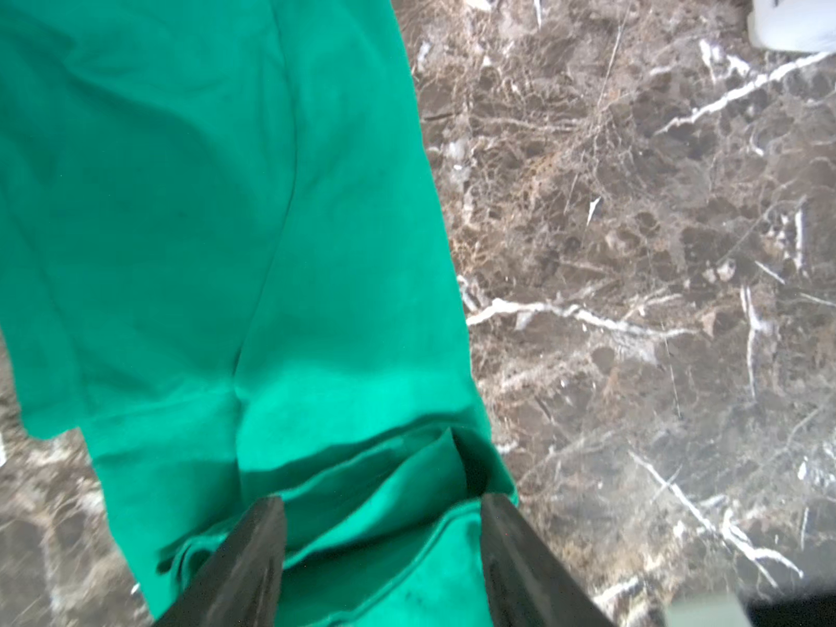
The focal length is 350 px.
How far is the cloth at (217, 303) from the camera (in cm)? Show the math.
Actual size ≈ 20.2 cm
Opposite edges: (10, 356), (448, 246)
Size in pixels = √((448 − 10)² + (356 − 246)²) = 452 px
Distance from the camera = focal length × actual size / size in pixels = 350 × 20.2 / 452 = 15.6 cm
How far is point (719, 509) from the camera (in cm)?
23.0
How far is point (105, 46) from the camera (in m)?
0.153
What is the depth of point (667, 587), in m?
0.221
